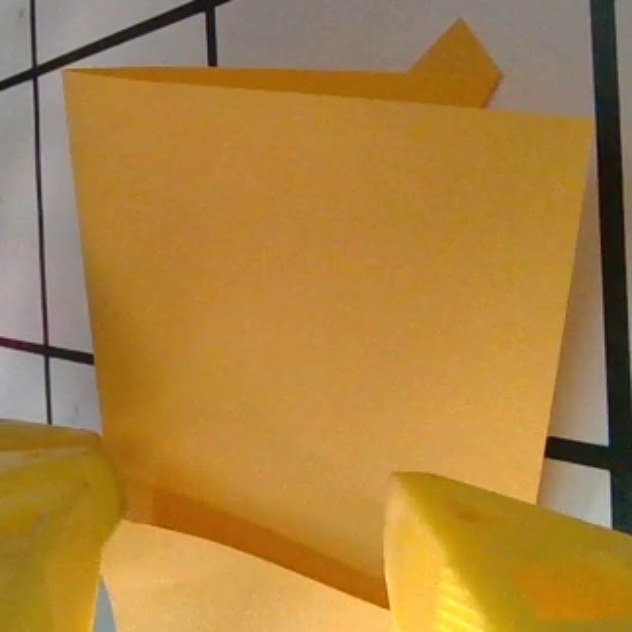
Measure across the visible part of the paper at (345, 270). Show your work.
Physical span ≈ 10.5 cm
Edge pixels: (323, 73), (383, 604)
Apparent span = √((383 − 323)² + (604 − 73)²) = 534 px
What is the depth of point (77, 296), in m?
0.259
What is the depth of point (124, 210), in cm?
15.8
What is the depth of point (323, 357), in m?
0.145
